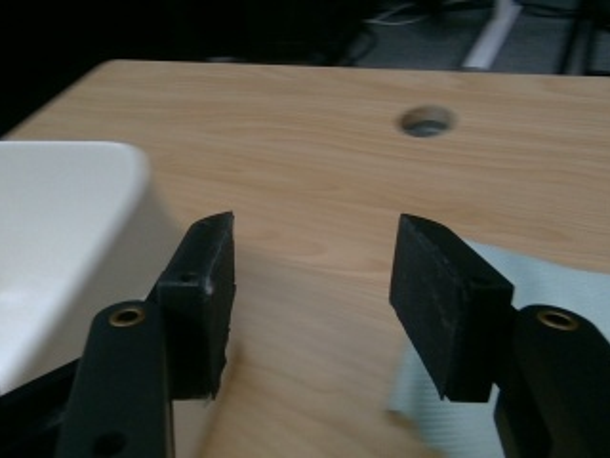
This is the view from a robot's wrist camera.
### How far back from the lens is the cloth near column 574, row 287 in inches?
~9.5 inches

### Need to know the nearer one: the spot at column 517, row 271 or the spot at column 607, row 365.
The spot at column 607, row 365

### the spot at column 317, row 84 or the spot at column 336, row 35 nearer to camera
The spot at column 317, row 84

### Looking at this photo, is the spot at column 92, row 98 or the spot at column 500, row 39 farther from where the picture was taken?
The spot at column 500, row 39

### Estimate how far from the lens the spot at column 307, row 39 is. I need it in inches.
~62.1 inches

